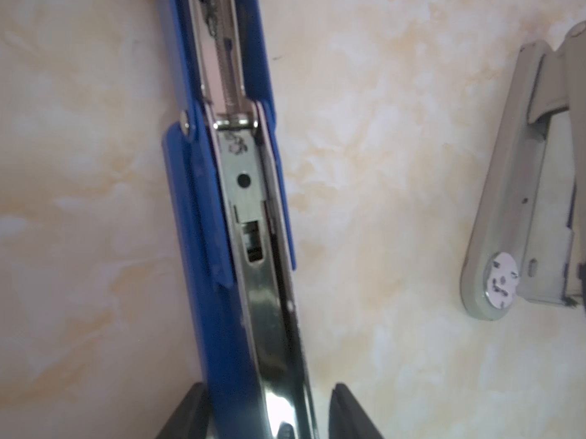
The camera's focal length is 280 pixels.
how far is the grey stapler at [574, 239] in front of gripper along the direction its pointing Approx. 0.047m
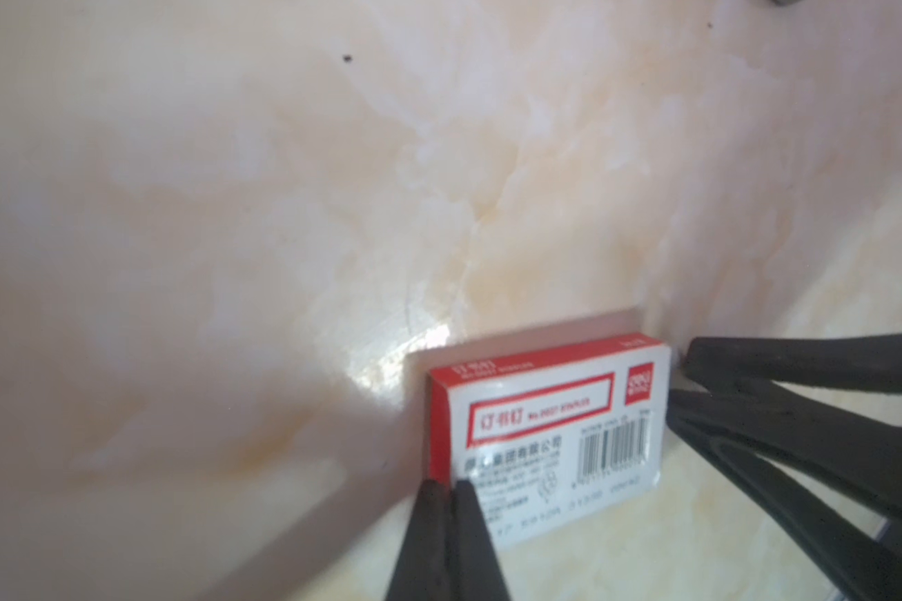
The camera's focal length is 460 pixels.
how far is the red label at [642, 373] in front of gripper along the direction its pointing Approx. 0.032m
